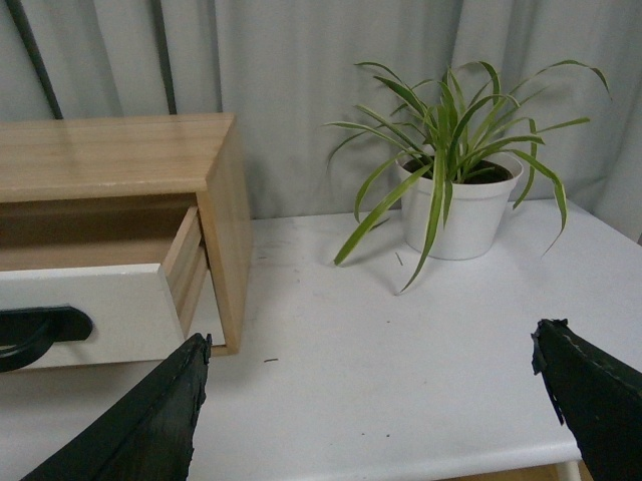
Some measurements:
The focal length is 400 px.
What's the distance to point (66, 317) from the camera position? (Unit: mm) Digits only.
252

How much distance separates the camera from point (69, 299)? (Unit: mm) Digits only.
248

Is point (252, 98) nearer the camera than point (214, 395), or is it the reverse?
point (214, 395)

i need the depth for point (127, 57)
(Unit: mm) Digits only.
556

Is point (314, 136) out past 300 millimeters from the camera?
Yep

